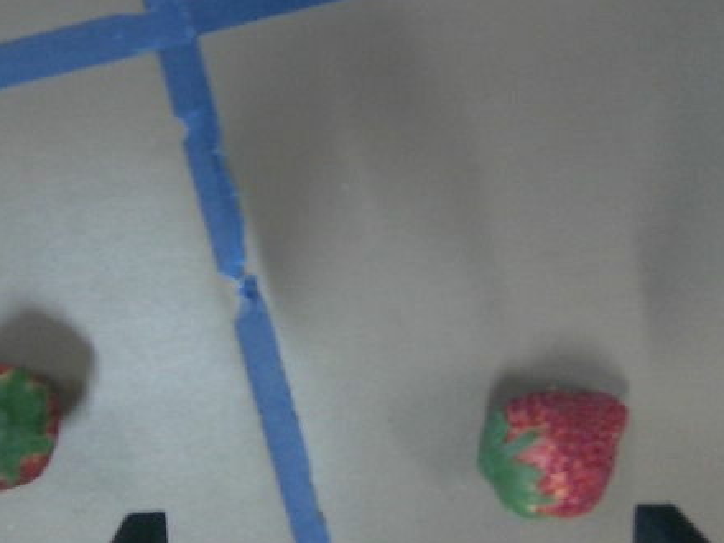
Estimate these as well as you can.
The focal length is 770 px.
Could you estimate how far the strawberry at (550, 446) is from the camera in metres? About 0.178 m from the camera.
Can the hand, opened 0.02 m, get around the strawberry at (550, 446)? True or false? False.
